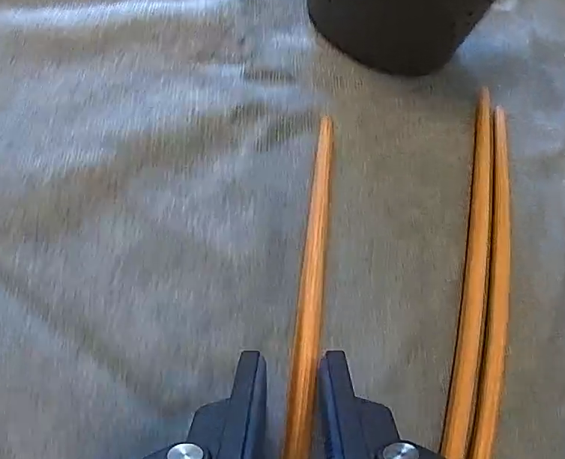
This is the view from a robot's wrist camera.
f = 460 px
The estimated depth of pixel (218, 344) from the camera is 12.8cm.
Straight-line distance, pixel (134, 191) to pixel (235, 193): 3.3cm.
The range from the camera to pixel (360, 77) is 18.2cm.
Comparing how far pixel (134, 191) and pixel (179, 25) are from the camera, the farther is pixel (179, 25).
Ranking pixel (532, 129) and pixel (235, 193) by depth, the farther comes out as pixel (532, 129).
In camera coordinates, pixel (237, 138) has a depth of 15.7cm.
From pixel (532, 129) to pixel (237, 138) it is 14.3cm.
